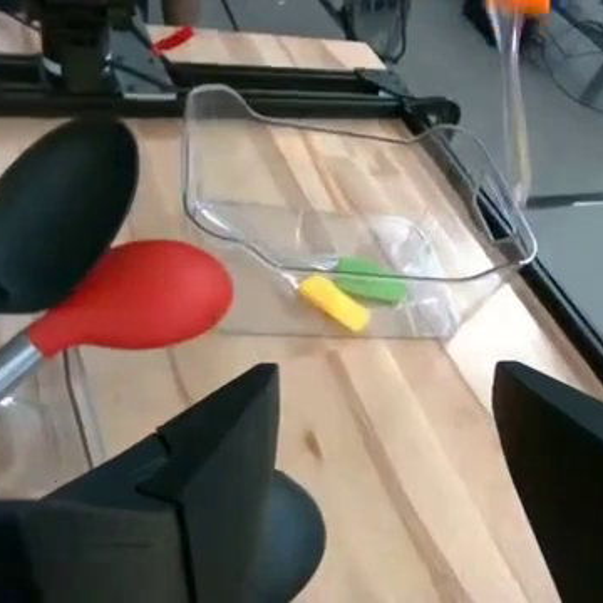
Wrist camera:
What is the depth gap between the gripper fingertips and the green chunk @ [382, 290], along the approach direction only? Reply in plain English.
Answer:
Projected onto the approach axis, the distance from the fingertips to the green chunk @ [382, 290] comes to 288 mm.
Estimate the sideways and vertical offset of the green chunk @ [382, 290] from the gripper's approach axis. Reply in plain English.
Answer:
The alignment correction needed for the green chunk @ [382, 290] in the gripper's frame is 14 mm to the right and 82 mm down.
